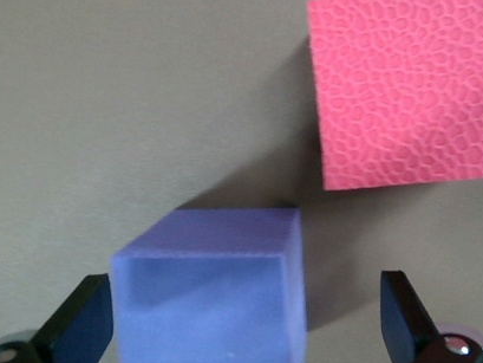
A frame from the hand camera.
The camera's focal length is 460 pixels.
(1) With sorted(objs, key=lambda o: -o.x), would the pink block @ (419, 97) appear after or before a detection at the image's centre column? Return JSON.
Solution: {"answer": "before"}
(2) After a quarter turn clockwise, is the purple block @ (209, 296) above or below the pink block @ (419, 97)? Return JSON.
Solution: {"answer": "above"}
